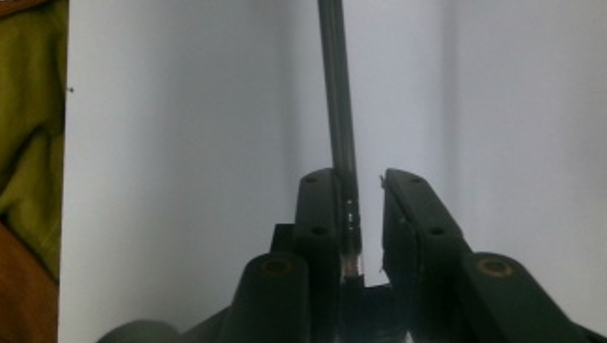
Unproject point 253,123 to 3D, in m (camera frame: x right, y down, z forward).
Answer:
(-0.021, -0.020, 0.175)

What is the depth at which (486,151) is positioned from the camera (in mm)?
166

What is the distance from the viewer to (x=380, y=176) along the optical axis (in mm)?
170

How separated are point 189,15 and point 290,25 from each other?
0.044 m

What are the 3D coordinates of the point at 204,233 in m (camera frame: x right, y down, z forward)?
(-0.042, 0.027, 0.177)

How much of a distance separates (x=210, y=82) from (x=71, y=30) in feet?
0.214

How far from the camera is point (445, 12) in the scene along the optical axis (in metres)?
0.167

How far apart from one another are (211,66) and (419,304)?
13.9 centimetres

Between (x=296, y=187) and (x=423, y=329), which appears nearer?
(x=423, y=329)

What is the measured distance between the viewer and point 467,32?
0.166 m

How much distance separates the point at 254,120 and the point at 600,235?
0.502 feet

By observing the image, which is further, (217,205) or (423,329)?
(217,205)

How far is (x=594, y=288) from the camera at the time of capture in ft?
0.531

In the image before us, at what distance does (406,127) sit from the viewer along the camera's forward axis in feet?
0.553

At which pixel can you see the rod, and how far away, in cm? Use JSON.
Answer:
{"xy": [337, 75], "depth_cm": 8.9}

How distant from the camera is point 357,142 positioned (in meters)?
0.171

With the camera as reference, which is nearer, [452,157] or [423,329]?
[423,329]

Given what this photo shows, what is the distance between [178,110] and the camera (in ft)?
0.582
